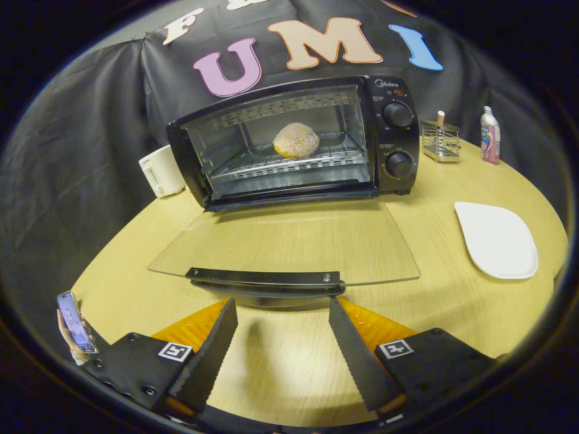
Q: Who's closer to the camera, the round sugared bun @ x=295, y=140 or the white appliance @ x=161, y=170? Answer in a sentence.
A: The nearer to the camera, of the round sugared bun @ x=295, y=140 and the white appliance @ x=161, y=170, is the round sugared bun.
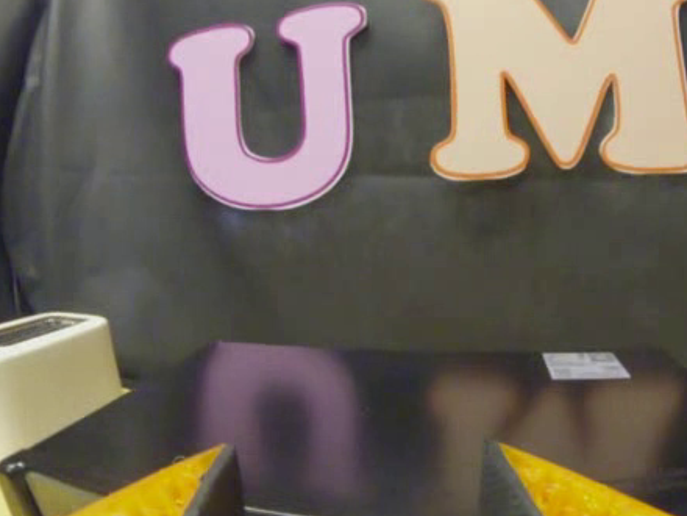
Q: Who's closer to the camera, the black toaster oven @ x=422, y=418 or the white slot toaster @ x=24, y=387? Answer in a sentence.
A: The nearer to the camera, of the black toaster oven @ x=422, y=418 and the white slot toaster @ x=24, y=387, is the black toaster oven.
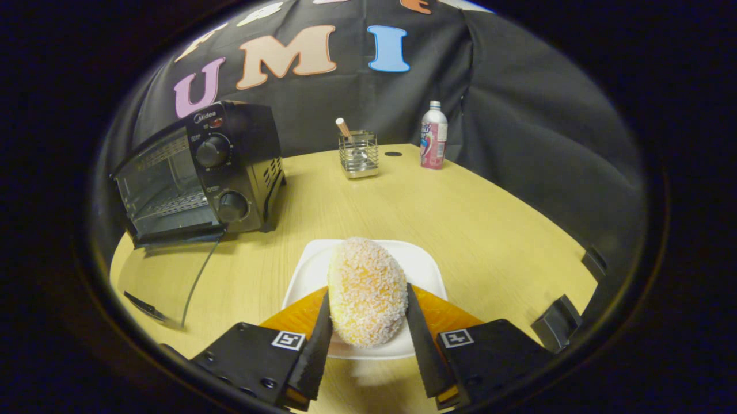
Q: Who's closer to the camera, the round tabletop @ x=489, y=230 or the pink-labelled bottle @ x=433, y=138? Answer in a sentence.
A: The nearer to the camera, of the round tabletop @ x=489, y=230 and the pink-labelled bottle @ x=433, y=138, is the round tabletop.
